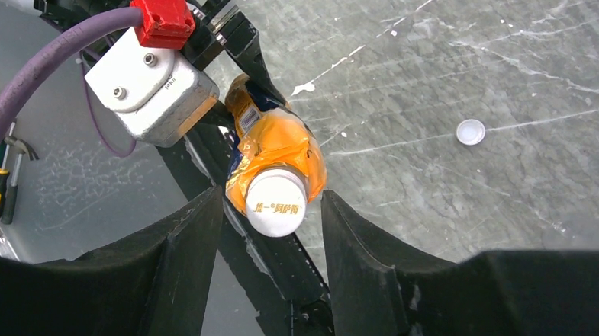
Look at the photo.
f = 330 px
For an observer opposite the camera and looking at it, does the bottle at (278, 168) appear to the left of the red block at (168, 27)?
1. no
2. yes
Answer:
2
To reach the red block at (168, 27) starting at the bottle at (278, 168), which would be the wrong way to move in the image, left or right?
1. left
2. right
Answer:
2
